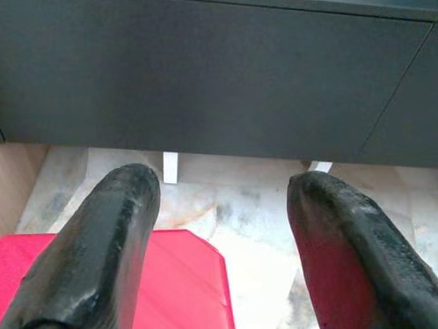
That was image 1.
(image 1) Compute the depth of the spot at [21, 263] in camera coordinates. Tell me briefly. The spot at [21, 263] is at a depth of 0.334 m.
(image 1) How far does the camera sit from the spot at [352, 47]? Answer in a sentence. Measured from the camera, the spot at [352, 47] is 0.623 m away.
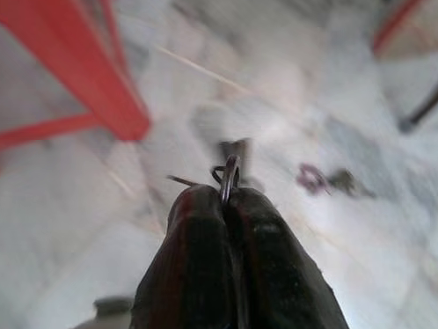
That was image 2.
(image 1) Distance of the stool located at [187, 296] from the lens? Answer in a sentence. The stool located at [187, 296] has a depth from the camera of 0.330 m.
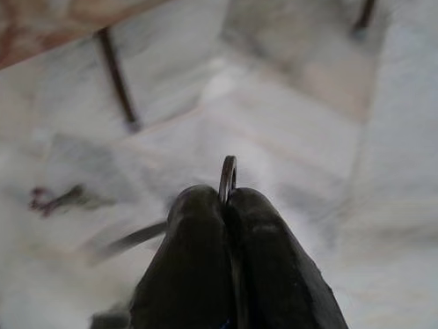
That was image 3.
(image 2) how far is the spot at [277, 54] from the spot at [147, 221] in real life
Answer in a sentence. distance from the spot at [147, 221] to the spot at [277, 54] is roughly 0.410 m
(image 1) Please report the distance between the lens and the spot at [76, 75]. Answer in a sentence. The photo places the spot at [76, 75] at a depth of 0.625 m.
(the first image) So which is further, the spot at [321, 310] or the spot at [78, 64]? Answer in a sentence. Checking the spot at [321, 310] against the spot at [78, 64], the farther from the camera turns out to be the spot at [78, 64].
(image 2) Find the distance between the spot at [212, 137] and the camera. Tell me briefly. The spot at [212, 137] sits 0.664 m from the camera.
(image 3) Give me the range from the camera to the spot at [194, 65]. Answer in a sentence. The z-distance from the camera to the spot at [194, 65] is 0.684 m.
